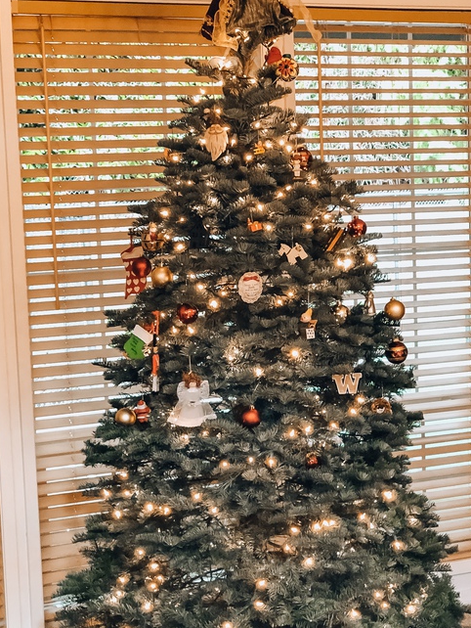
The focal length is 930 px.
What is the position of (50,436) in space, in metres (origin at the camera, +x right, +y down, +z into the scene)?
(-0.65, 0.43, 3.30)

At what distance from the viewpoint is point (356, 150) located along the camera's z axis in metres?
3.57

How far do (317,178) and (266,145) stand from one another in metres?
0.17

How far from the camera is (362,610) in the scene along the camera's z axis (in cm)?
255

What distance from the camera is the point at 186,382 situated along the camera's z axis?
2.53 metres

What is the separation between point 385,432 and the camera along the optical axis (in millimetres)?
2653

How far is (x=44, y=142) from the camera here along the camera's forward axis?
327cm

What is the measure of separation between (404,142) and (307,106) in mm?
415

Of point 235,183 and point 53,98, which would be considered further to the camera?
point 53,98

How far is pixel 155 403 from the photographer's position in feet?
8.67

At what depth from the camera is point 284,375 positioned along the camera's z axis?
251cm

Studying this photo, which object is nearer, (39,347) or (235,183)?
(235,183)

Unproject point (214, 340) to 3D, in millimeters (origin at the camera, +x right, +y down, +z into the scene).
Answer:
(-57, 73, 2530)

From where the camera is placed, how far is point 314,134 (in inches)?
139

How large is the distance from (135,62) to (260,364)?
4.50 feet

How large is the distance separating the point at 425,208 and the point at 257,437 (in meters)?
1.57

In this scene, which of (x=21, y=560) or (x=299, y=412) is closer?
(x=299, y=412)

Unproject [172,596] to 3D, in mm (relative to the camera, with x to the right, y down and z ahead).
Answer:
(-174, 780, 2567)

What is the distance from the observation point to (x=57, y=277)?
10.8ft

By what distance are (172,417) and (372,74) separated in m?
1.74

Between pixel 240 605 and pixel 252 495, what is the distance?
1.05 feet
